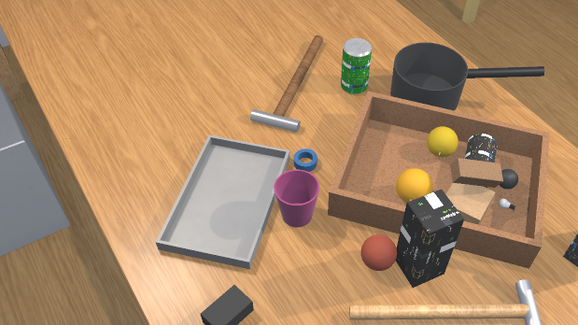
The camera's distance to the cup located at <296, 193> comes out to 1.15 m.
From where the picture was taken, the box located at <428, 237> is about 0.91 m away.
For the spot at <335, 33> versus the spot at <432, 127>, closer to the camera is the spot at <432, 127>.
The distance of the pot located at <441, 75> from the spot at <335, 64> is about 0.26 m.
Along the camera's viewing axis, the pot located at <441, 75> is 1.40 m out.
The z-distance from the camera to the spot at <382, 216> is 1.09 m.
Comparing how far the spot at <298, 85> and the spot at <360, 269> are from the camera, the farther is the spot at <298, 85>.
